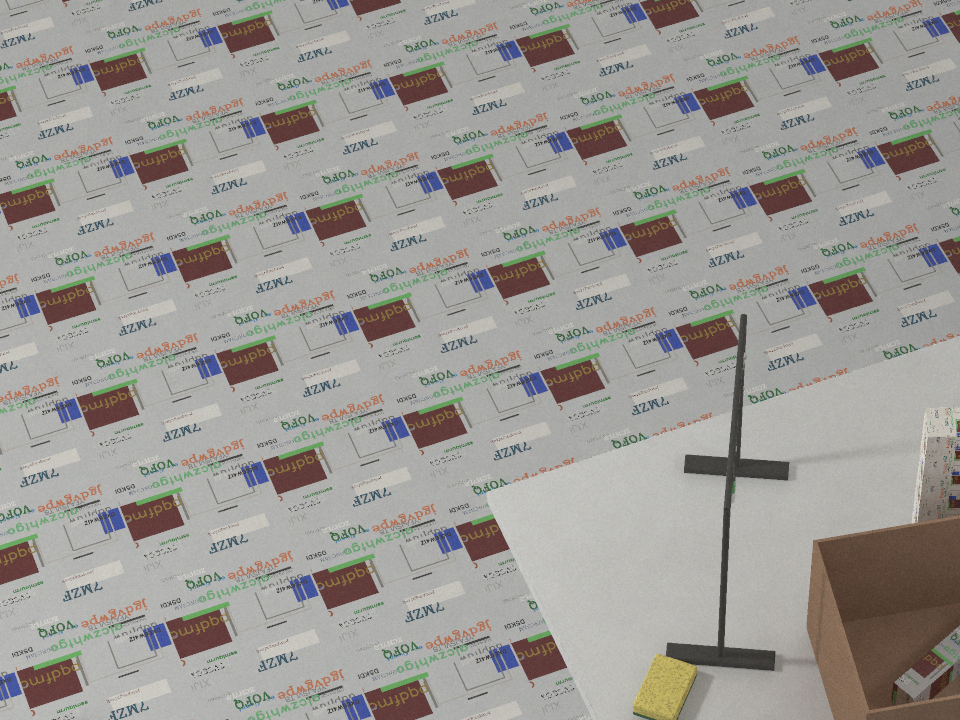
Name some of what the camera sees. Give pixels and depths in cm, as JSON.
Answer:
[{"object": "sponge", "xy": [664, 689], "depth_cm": 479.9}]

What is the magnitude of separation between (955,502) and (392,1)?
2.489m

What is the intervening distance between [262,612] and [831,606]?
1612 millimetres

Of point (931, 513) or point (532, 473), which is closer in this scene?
point (931, 513)

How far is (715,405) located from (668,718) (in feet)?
5.139

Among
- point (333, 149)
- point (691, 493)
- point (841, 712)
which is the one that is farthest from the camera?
point (333, 149)

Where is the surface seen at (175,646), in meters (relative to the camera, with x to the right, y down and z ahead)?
(-0.550, 0.517, 5.959)

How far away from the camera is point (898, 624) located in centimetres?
488.4

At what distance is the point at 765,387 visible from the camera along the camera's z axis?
6291 mm

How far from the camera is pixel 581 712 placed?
5843 mm

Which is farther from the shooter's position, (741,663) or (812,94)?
(812,94)

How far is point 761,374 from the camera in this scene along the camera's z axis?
20.706ft

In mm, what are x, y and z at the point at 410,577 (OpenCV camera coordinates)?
(-127, 398, 6038)

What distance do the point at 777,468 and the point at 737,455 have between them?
69 mm

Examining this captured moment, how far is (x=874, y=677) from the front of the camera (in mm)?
4827

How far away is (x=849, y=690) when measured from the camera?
15.187 feet

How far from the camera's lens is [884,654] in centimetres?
485.1

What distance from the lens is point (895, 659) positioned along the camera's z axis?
190.76 inches
